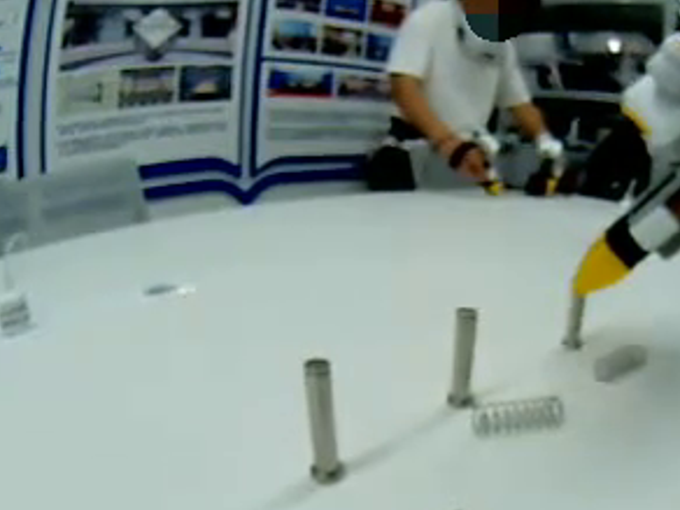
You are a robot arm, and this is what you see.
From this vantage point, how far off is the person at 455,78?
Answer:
56.1 inches
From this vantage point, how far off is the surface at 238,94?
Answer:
88.3 inches
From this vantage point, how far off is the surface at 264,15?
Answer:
86.6 inches
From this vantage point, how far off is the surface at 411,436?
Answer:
9.6 inches
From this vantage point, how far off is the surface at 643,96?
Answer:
10.6 inches
